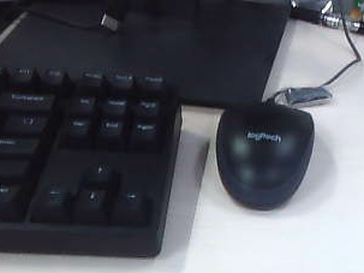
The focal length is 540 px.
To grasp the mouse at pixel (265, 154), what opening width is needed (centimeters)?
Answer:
5.7 centimetres.
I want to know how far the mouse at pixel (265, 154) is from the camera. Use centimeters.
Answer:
31.8 centimetres.
